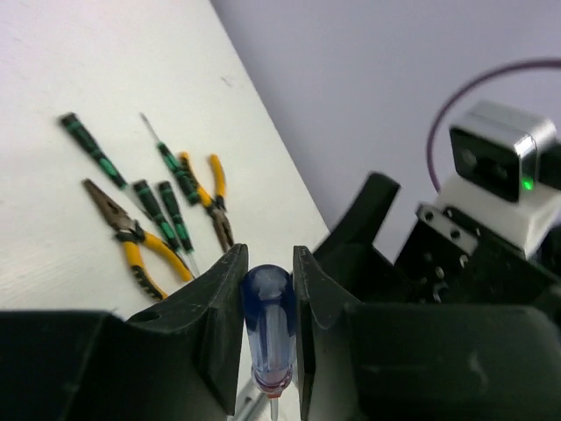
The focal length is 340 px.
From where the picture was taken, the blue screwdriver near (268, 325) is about 5 in away.
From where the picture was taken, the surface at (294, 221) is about 27 in away.
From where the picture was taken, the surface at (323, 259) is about 8 in away.
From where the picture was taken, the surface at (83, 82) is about 16 in away.
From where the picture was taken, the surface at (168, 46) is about 22 in away.
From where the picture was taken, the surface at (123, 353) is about 2 in away.
